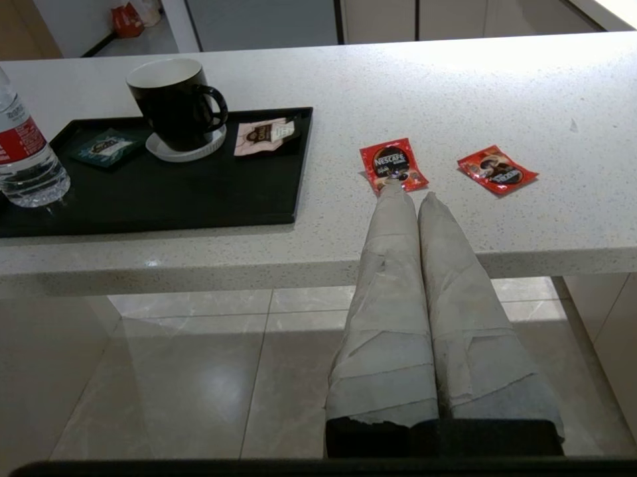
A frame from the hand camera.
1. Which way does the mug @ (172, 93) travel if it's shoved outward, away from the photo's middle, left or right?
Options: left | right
left
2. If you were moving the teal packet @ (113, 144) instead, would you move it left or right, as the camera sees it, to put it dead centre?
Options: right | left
right
